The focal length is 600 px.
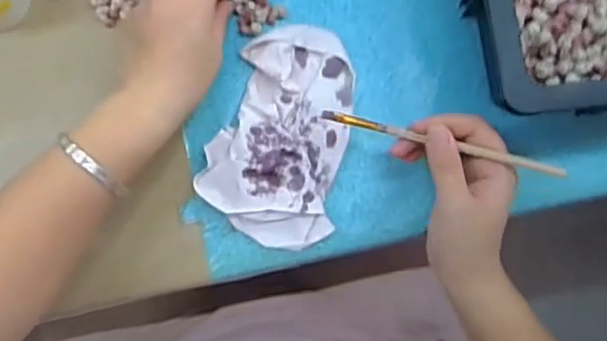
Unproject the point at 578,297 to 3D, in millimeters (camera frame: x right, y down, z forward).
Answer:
(641, 296, 1452)

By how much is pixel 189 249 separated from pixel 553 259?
1.204 meters

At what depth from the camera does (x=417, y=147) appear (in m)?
0.412

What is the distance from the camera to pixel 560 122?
1.518ft

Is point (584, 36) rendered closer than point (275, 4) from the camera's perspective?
Yes

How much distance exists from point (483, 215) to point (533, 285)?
1201mm

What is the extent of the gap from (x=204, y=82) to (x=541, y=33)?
0.232 metres

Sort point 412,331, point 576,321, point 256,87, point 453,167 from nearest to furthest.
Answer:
1. point 453,167
2. point 256,87
3. point 412,331
4. point 576,321

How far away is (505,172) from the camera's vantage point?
0.400 meters

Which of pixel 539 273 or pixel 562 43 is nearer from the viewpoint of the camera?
pixel 562 43

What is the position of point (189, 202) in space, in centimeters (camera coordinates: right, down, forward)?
(-8.9, 2.5, 46.8)

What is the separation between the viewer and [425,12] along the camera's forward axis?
1.574 feet

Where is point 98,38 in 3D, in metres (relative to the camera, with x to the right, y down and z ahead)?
(-0.167, -0.108, 0.479)

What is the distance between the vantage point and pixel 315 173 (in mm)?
461

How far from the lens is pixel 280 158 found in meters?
0.457

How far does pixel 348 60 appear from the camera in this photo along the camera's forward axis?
18.48 inches

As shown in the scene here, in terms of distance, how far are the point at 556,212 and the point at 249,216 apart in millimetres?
1110

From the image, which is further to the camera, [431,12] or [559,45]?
[431,12]

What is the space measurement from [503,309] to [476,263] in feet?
0.130

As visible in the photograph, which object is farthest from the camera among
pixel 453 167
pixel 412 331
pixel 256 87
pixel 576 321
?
pixel 576 321

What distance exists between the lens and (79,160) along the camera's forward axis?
15.36 inches

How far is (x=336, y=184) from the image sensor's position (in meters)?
0.466

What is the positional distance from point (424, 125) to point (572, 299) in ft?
4.070
